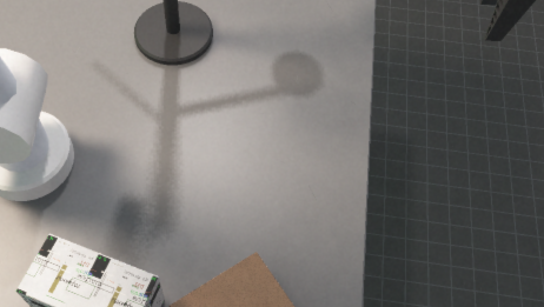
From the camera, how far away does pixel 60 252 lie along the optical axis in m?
0.65

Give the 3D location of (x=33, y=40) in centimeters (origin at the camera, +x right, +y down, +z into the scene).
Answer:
(-33.8, -16.0, 87.8)

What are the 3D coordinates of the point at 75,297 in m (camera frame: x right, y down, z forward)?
(-0.195, 0.143, 0.624)

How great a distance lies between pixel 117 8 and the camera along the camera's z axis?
0.92 meters

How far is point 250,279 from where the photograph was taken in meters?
0.69

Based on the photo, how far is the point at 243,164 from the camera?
803mm

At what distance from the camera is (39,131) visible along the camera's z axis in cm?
71.7

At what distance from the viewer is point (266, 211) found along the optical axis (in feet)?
2.54

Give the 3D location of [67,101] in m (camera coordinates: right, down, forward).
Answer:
(-0.273, -0.069, 0.832)

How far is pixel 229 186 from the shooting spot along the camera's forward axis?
0.79 metres

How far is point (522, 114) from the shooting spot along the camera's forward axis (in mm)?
1975

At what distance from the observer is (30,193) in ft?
2.43
